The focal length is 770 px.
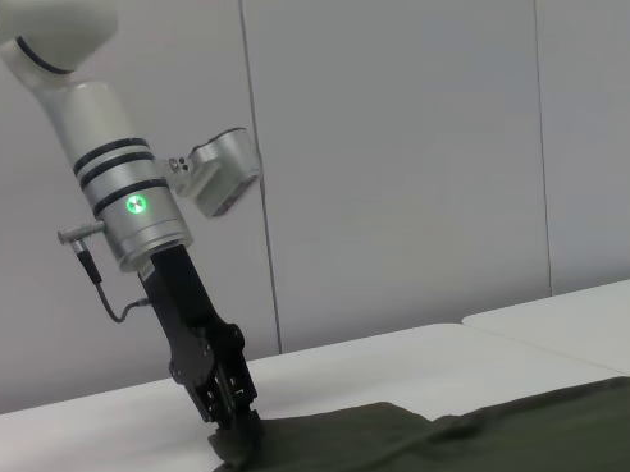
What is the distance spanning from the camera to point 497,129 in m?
0.996

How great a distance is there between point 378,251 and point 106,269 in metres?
0.320

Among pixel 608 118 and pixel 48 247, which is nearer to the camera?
pixel 48 247

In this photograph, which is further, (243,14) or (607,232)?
(607,232)

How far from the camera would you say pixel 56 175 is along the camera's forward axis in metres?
0.819

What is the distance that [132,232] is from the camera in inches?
22.06

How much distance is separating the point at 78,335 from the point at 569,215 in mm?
645

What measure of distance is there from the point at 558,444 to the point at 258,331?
0.441 meters

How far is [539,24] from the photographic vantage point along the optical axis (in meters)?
1.004

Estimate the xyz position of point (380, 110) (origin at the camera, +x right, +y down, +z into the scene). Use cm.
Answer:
(8.0, -15.2, 93.8)

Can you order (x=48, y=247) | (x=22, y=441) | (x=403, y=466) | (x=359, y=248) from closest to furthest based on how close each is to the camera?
(x=403, y=466) → (x=22, y=441) → (x=48, y=247) → (x=359, y=248)

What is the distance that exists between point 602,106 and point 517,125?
0.137 meters

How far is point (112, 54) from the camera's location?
83.0 centimetres

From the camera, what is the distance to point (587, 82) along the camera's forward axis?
1035 mm

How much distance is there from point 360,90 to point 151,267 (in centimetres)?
44.4

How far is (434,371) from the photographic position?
0.741 metres

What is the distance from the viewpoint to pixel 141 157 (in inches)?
22.84

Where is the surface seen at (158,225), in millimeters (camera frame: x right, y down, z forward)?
(-113, -7, 565)

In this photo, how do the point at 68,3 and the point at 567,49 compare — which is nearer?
the point at 68,3

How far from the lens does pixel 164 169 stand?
606mm

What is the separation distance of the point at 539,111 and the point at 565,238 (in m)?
0.176

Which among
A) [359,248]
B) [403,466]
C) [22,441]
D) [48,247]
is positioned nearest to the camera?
[403,466]

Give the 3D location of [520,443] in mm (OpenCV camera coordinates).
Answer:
(145, 146, 543)
